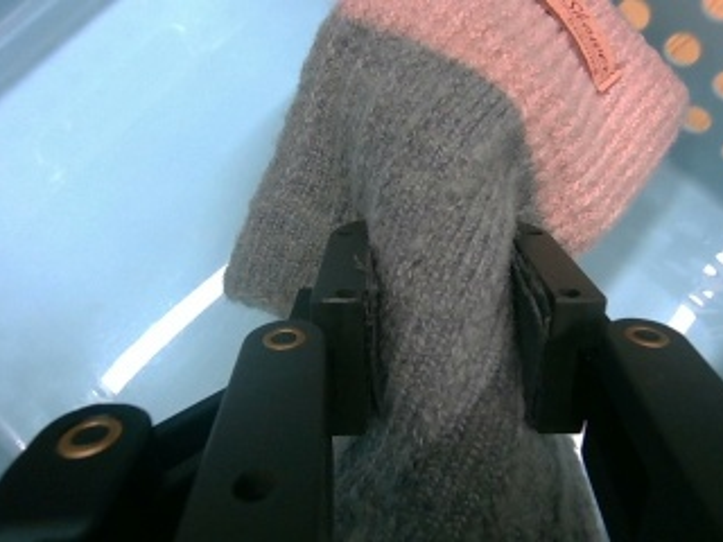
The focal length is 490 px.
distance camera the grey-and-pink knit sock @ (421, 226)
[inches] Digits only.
3

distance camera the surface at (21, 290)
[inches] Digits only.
6

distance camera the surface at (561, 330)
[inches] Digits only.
3

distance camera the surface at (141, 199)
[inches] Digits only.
6

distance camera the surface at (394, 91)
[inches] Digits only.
4

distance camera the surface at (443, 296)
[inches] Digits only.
3

